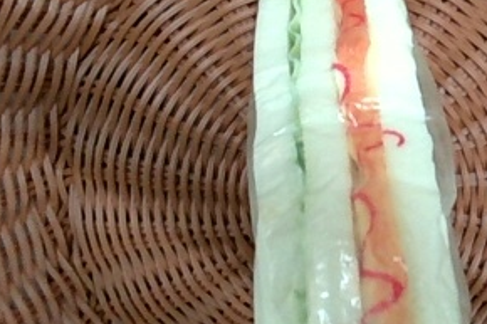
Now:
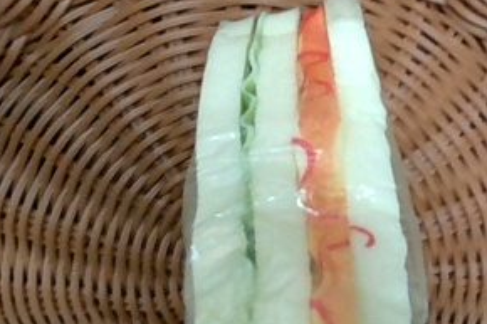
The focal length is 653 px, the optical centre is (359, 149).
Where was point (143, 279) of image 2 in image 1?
[229, 208]
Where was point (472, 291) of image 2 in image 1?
out of view
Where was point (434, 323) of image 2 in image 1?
out of view
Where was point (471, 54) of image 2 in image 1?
out of view
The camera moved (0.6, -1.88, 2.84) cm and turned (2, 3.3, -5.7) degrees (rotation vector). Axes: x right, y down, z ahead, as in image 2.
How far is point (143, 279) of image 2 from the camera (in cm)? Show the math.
Same point in image 1: (229, 208)
Lens distortion: small
Without the rotation = (229, 208) rotated by (-2, -3.3, 5.7) degrees = (182, 217)
Disparity in y = 217 − 279 = -62 px
Pixels from centre = 217 − 149 = 68 px
Depth = (focal length × move down − pixels from centre × move ahead) / disparity = (653 × (-1.88) − 68 × 2.84) / (-62) = (-1227.64 − 193.12) / (-62) = -1420.76 / (-62) = 22.9 cm
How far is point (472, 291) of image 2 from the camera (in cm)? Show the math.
Same point in image 1: out of view, so can't triangulate
Estimated depth ≈ 22.8 cm
